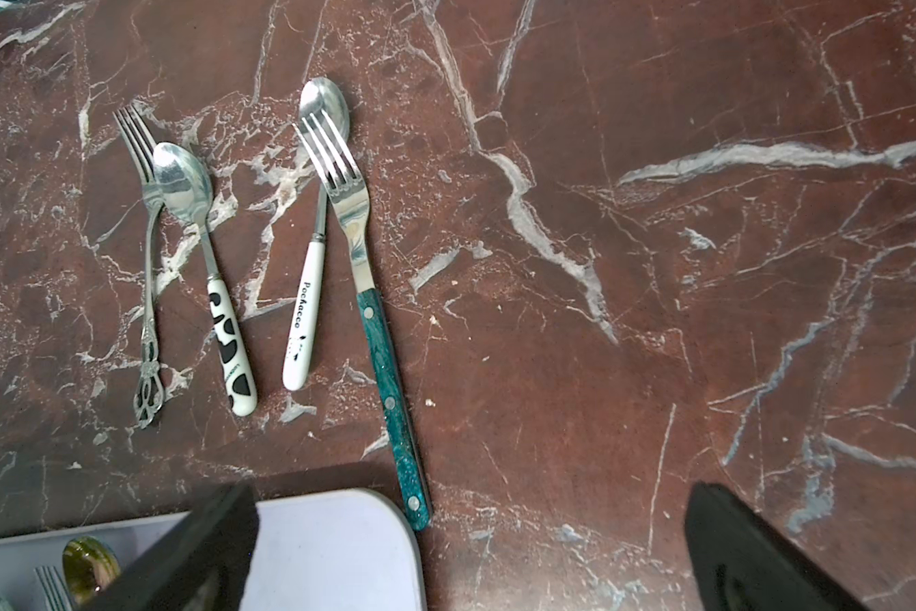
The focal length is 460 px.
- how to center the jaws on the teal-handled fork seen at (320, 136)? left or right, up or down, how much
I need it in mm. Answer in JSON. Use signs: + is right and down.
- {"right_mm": -92, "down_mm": -17}
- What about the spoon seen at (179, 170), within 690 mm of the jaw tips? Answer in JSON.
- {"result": true}
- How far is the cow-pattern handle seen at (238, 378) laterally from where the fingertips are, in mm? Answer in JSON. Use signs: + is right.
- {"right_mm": -135}
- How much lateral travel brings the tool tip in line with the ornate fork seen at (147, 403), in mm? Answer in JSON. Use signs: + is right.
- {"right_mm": -210}
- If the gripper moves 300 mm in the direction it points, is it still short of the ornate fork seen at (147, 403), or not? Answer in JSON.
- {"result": false}
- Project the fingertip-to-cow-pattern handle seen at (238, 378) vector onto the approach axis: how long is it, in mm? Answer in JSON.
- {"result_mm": 145}
